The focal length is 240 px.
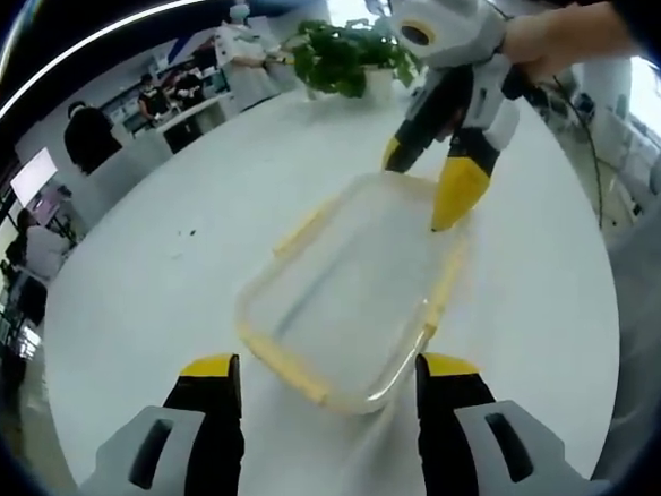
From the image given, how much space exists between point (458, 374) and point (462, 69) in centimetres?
20.9

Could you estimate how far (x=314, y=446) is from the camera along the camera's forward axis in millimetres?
128

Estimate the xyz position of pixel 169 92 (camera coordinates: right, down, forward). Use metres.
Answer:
(-2.893, -2.783, 2.895)

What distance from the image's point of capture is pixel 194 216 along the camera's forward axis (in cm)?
36.2

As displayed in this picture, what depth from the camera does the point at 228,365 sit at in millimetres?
89

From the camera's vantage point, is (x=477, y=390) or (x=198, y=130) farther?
(x=198, y=130)

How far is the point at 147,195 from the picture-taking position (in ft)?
1.712

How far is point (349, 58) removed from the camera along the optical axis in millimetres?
445

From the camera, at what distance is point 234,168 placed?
1.514ft

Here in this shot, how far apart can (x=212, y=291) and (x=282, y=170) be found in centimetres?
24.8

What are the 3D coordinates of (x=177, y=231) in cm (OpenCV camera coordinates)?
(-25.7, -2.6, 34.4)

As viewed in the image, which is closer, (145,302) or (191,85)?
(145,302)

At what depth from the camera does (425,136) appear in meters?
0.192

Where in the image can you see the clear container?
(350, 294)

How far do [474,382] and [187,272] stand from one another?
0.316 meters

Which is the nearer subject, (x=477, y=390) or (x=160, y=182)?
(x=477, y=390)

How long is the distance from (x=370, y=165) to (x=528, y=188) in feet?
0.841

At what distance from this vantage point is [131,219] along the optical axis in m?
0.444
